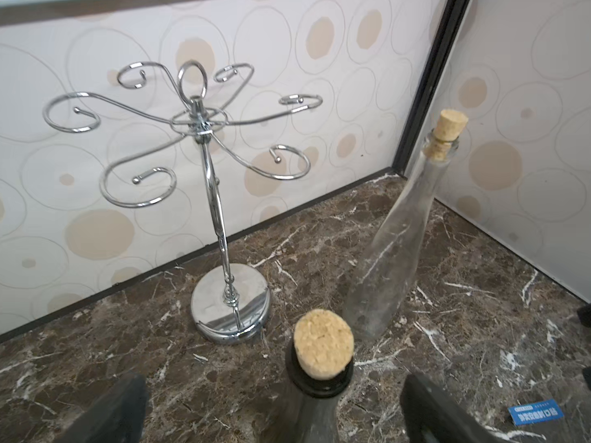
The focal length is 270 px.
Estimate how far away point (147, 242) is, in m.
0.541
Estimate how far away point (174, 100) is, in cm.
41.7
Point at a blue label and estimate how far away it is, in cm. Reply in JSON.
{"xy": [543, 411], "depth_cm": 38.0}
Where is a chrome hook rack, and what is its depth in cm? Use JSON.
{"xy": [231, 317], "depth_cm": 45.8}
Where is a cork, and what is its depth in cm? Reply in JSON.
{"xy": [323, 341], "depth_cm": 10.2}
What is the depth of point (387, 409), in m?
0.386
